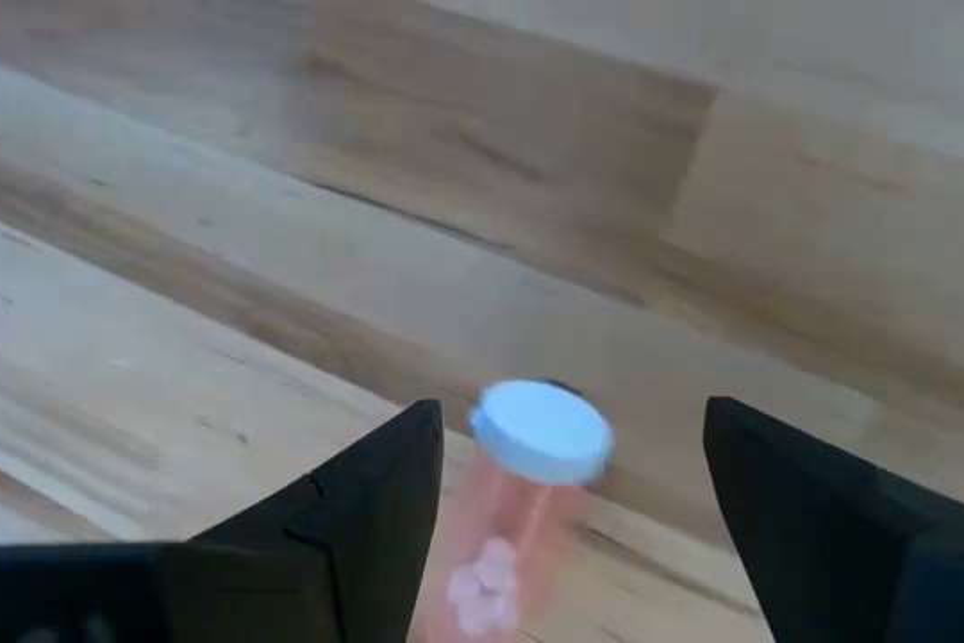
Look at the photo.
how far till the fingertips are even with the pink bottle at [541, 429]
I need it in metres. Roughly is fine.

about 0.01 m

